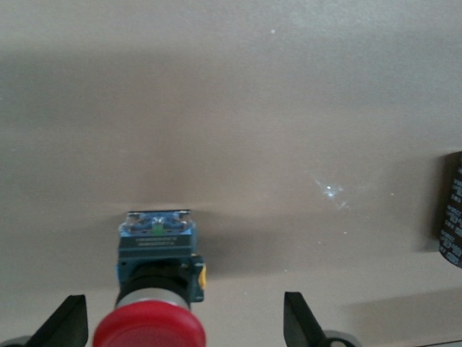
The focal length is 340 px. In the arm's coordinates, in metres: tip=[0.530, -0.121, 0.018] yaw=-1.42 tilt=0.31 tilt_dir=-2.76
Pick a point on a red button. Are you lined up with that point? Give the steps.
Red button: pixel (149, 338)
Where the gripper would land: (187, 301)
Gap right in the picture ≈ -0.014 m
Gap up in the picture ≈ 0.019 m, ignoring height (the point only appears below the landing spot because of the viewpoint)
Picture right, in the arm's axes = (cos(yaw), sin(yaw)) = (cos(-1.42), sin(-1.42)) = (0.150, -0.989)
Picture up, in the arm's axes = (-sin(yaw), cos(yaw)) = (0.989, 0.150)
Move = gap right * picture right + gap up * picture up = -0.014 * (0.150, -0.989) + 0.019 * (0.989, 0.150) = (0.017, 0.017) m
New position = tip + move = (0.530, -0.121) + (0.017, 0.017) = (0.547, -0.104) m
Length of the move = sqrt(0.017^2 + 0.017^2) = 0.024 m
Lined up (within 0.02 m)? 0.024 >= 0.02, so no
